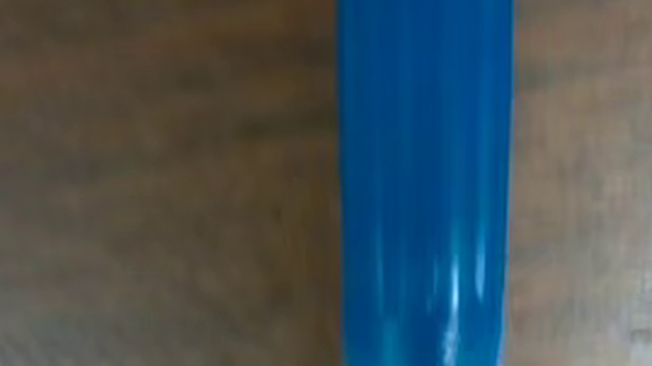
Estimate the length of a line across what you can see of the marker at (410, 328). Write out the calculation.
Physical size: about 1.4 cm
Opposite edges: (345, 328), (502, 328)
Size in the image = 502 - 345 = 157 px
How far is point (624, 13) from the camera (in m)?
0.07
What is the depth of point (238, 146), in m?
0.08
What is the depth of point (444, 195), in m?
0.06
